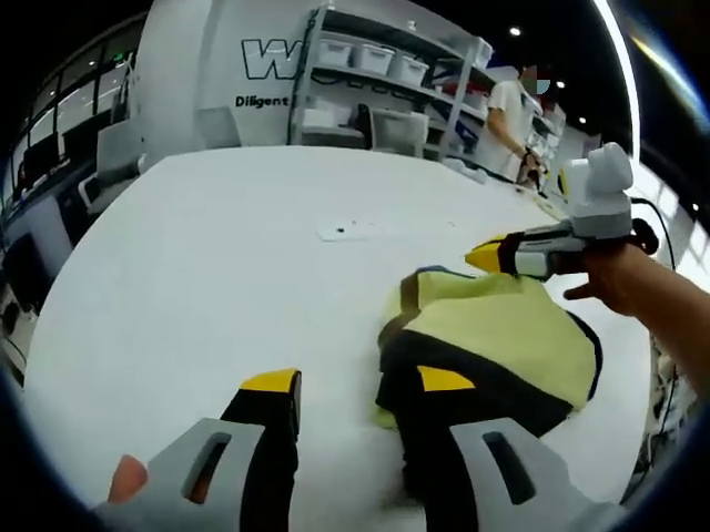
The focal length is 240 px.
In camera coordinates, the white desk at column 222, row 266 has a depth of 22.4 centimetres.
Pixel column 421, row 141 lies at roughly 116.3 centimetres from the camera.
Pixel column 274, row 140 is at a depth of 202.1 centimetres.
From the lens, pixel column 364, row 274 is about 25.9 centimetres away.
